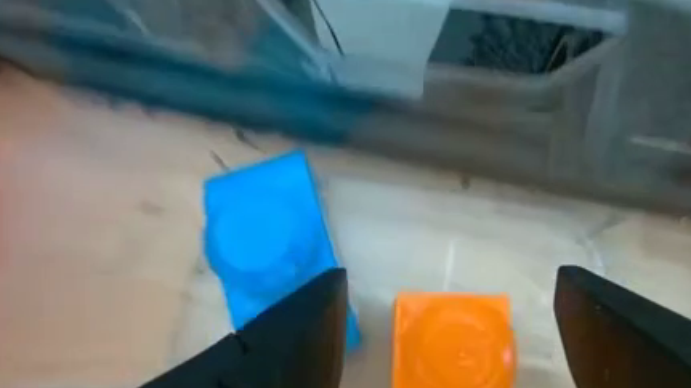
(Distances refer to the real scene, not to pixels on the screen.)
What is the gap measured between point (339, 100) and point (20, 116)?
12.3 cm

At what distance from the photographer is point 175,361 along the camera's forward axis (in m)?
0.177

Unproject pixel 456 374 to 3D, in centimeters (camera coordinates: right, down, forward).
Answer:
(2.7, 4.3, 12.1)

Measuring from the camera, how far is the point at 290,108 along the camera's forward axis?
18.3 cm

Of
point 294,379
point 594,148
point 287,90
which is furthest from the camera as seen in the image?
point 287,90

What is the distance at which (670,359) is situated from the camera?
0.203 feet

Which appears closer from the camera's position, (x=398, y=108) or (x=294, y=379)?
(x=294, y=379)

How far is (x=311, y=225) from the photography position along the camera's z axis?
129 mm

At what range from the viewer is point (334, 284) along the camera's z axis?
0.094 metres

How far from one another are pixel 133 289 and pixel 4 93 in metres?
0.096

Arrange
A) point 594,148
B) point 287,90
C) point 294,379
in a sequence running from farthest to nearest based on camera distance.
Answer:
point 287,90, point 594,148, point 294,379

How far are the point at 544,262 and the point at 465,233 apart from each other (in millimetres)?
29

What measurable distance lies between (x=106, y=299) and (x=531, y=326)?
145mm

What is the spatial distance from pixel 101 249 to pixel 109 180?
0.084ft

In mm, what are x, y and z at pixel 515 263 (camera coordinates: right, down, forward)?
(60, 25, 176)

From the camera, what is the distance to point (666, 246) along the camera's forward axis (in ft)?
0.568

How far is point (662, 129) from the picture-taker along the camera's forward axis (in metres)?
0.152

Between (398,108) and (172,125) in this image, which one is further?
(172,125)

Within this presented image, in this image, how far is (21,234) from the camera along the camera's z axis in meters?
0.194

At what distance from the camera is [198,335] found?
0.585 ft

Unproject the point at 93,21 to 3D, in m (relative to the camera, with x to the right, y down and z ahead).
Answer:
(-0.089, -0.062, 0.195)

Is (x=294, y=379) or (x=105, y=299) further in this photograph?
(x=105, y=299)

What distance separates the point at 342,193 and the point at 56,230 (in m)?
0.102
